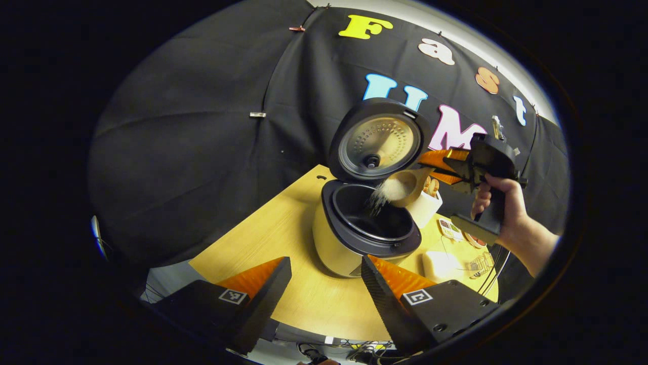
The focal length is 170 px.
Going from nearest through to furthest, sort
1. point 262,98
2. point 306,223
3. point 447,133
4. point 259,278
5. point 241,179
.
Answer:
point 259,278
point 306,223
point 447,133
point 262,98
point 241,179

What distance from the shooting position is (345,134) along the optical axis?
1.050 feet

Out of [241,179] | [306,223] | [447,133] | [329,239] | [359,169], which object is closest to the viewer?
[329,239]

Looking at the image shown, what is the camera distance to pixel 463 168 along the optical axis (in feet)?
0.728

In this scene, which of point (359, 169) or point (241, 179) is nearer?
point (359, 169)

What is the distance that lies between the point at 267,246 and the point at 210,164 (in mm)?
556

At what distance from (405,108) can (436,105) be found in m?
0.597

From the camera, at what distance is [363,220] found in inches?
18.18

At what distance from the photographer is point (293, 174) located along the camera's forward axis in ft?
3.206

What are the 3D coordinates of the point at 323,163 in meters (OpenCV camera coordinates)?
(-0.006, -0.138, 0.897)

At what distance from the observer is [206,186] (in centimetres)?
64.2

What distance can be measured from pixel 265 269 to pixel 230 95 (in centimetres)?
77.1

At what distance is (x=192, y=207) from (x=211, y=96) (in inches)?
22.87

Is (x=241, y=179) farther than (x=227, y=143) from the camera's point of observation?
Yes

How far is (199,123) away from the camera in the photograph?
462 mm

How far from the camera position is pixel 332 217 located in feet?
1.002

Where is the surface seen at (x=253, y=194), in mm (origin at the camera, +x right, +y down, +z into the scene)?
(-451, 66, 949)

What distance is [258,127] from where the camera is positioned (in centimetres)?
81.2

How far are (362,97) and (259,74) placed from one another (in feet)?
1.803

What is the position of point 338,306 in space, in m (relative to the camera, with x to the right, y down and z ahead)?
(0.030, 0.295, 0.253)

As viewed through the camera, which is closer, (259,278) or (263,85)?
(259,278)

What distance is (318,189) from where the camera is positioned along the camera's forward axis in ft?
2.155

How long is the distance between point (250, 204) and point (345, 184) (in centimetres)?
78.1
